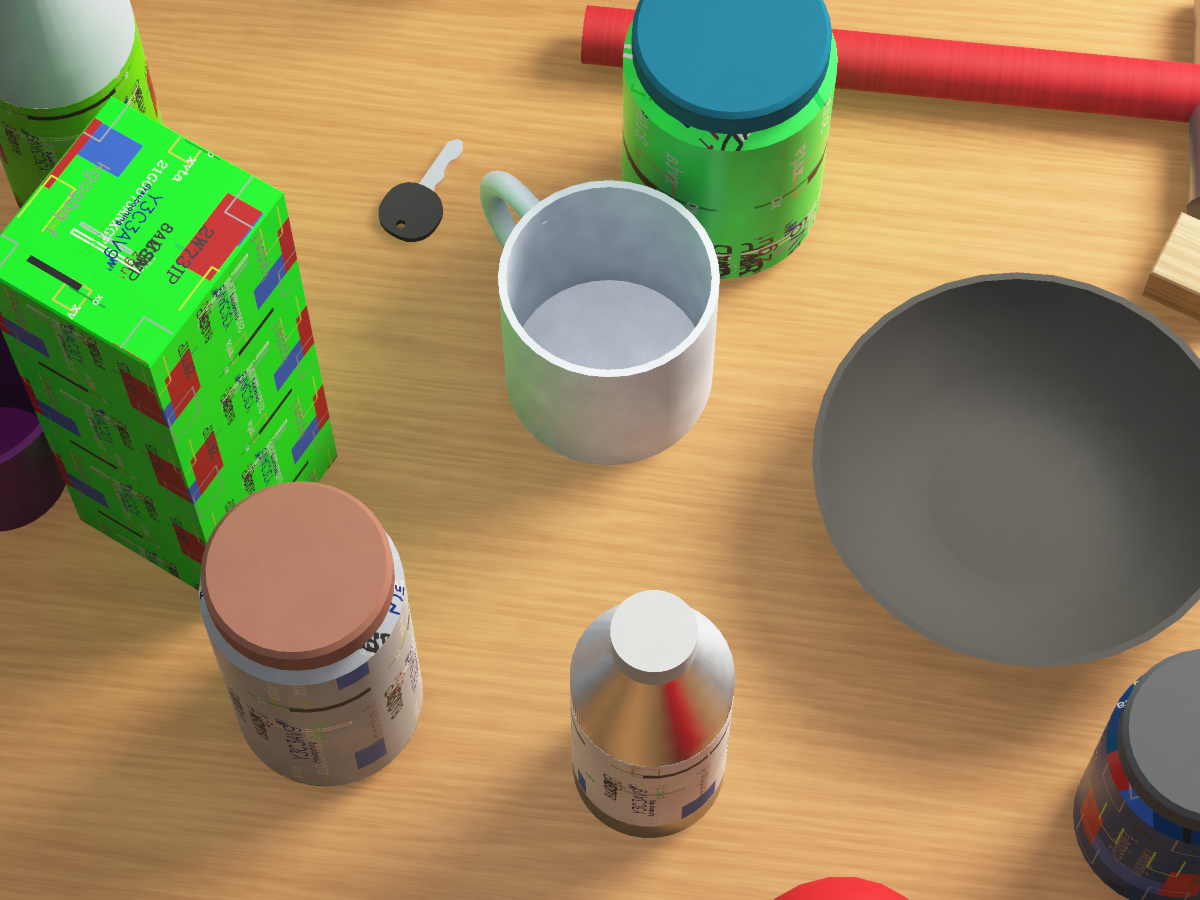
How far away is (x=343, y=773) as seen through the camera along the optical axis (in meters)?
1.12

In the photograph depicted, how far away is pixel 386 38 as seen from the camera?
1275 millimetres

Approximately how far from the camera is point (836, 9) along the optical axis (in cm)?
128.1

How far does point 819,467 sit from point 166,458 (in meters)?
0.26

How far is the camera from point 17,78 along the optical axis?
3.609 ft

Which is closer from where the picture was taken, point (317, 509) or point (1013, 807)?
point (317, 509)

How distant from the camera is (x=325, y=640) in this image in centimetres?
101.2

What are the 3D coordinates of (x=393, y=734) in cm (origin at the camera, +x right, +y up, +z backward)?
(-7.8, -10.7, -111.2)

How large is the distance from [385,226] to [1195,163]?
338 millimetres

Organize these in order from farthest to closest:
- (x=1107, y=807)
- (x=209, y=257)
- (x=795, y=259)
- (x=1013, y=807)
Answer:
(x=795, y=259) > (x=1013, y=807) > (x=1107, y=807) > (x=209, y=257)

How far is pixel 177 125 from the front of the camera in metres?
1.26

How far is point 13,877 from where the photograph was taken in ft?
3.68

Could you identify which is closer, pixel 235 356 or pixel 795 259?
pixel 235 356

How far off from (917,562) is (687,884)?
0.16 m

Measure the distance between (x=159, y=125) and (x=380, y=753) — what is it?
0.855 ft

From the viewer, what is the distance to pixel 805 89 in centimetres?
111.4

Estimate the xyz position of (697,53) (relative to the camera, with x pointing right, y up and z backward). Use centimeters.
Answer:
(3.7, 15.0, -112.0)
